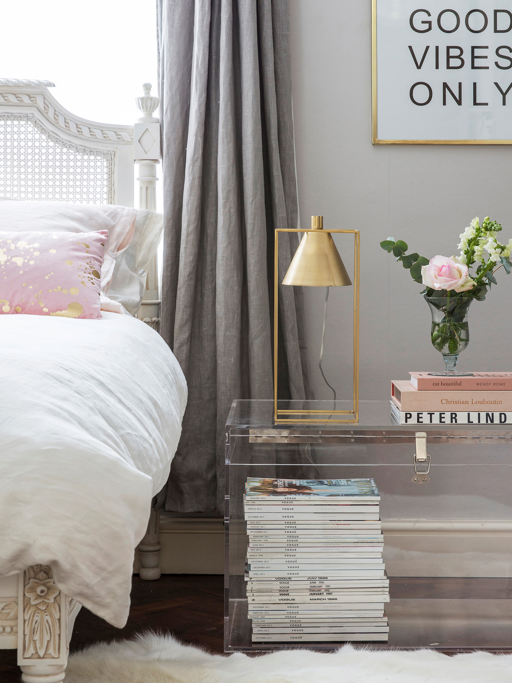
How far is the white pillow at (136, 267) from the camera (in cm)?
222.3
